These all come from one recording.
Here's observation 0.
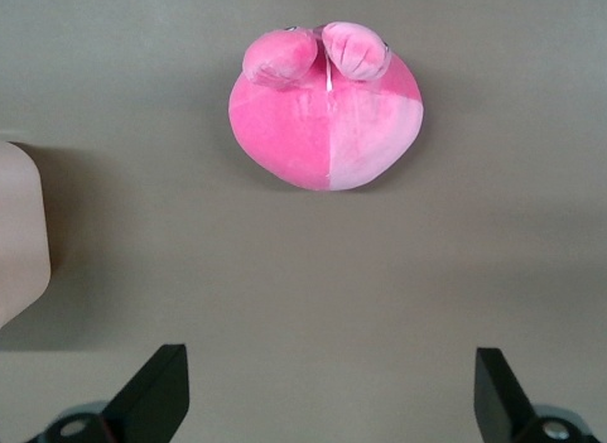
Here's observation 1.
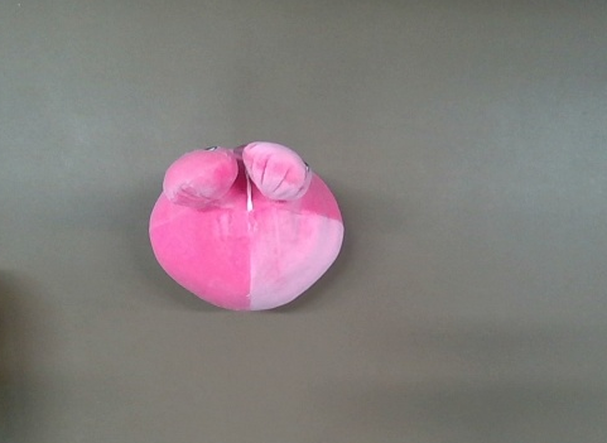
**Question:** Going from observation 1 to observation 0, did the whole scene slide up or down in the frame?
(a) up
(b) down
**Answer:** a

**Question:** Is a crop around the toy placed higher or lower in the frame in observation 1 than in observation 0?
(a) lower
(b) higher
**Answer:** a

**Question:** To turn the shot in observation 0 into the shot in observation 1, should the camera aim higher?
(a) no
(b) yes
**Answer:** b

